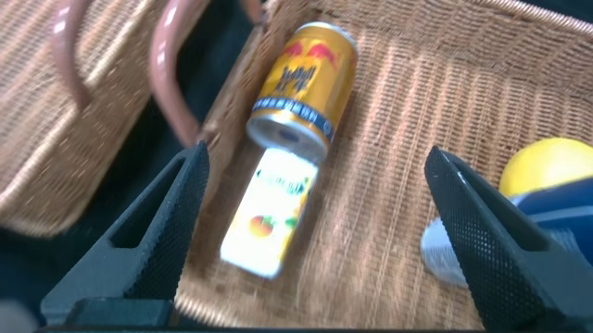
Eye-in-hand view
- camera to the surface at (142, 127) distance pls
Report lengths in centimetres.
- 26.7 cm
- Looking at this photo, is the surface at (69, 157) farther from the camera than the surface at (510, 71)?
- No
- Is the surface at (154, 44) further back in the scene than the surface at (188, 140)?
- No
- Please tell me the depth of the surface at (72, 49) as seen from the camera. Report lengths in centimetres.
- 16.0 cm
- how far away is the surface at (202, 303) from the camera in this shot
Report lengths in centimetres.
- 16.7 cm
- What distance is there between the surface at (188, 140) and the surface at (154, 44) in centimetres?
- 5.7 cm
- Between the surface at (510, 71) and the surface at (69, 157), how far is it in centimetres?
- 39.0 cm
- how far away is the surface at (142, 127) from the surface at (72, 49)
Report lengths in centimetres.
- 11.1 cm
